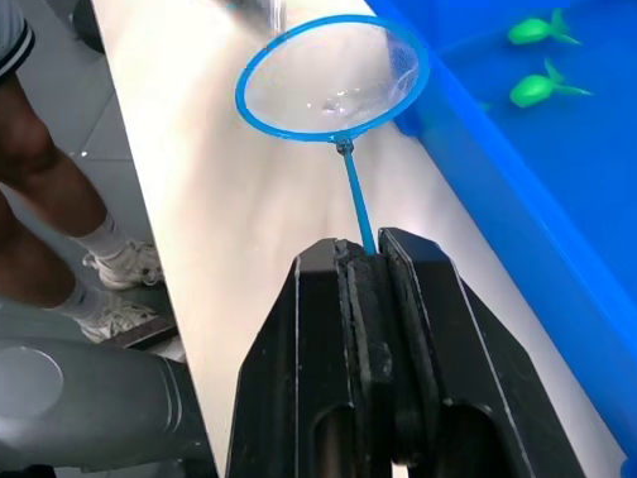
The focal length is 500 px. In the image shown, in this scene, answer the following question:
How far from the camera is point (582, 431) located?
0.670 feet

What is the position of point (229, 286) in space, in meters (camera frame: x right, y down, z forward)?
(-0.052, 0.027, 0.291)

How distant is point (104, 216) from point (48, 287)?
171 millimetres

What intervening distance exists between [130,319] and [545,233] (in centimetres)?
98.8

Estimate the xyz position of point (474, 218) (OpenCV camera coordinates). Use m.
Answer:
(0.084, -0.011, 0.263)

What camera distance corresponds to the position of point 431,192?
0.932 feet

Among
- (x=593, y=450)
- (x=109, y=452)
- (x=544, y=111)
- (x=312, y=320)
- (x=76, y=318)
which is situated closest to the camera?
(x=312, y=320)

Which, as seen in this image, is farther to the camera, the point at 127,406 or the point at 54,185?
the point at 54,185

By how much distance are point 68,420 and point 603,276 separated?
365mm

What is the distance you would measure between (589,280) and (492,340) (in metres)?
0.12

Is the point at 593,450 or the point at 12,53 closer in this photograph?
the point at 593,450

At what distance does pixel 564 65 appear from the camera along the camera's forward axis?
291 millimetres

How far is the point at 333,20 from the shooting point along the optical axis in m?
0.20

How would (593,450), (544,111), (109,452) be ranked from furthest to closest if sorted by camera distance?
(109,452), (544,111), (593,450)

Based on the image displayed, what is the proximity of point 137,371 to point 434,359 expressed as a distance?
43.4cm

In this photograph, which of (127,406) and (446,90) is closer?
(446,90)

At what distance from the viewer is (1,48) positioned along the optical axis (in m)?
0.66

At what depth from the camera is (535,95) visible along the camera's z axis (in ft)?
0.91

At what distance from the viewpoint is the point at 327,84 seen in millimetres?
201

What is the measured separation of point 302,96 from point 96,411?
0.32 meters

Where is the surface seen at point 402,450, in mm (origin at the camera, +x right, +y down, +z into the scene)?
(11, 27, 63)

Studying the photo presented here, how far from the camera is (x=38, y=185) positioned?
2.781ft

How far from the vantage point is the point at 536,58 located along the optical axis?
29.9 cm
